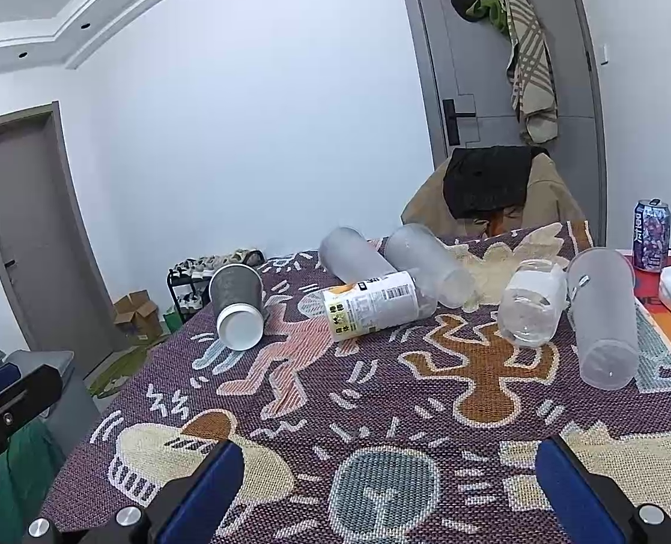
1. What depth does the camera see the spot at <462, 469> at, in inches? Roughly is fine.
9
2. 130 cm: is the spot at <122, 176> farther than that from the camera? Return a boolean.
true
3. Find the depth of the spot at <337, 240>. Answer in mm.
610
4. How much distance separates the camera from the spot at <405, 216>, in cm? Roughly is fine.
123
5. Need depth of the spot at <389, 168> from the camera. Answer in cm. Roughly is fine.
183
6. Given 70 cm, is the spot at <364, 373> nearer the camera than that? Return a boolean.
true
